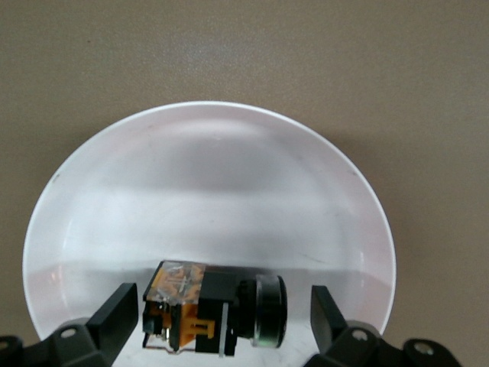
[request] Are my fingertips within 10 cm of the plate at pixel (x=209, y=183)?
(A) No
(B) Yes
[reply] B
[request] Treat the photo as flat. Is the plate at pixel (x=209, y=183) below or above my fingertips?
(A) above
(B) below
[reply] A
